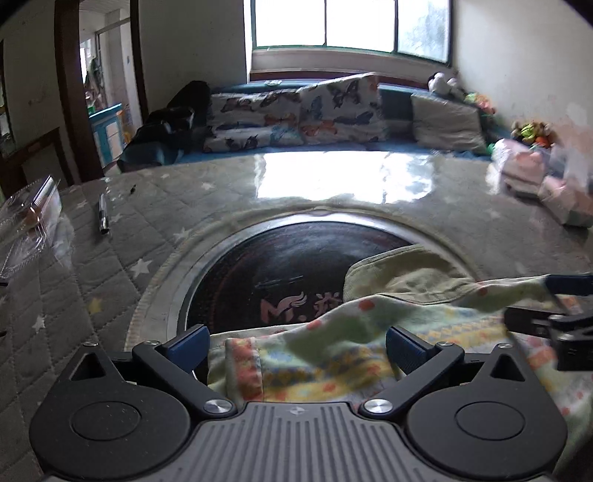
I want to know how far the surface at column 469, row 266 is from the surface at column 369, row 129. Report lengths in inches.
Answer: Roughly 65.7 inches in a straight line.
How far from the camera would you say the surface at column 172, row 116 is, in inches?
Answer: That's 46.7 inches.
Give me the depth of the surface at column 369, row 129. Report lengths in inches.
Answer: About 64.0 inches.
What's the camera depth reading for the surface at column 294, row 361, in inches?
Answer: It's 6.1 inches away.
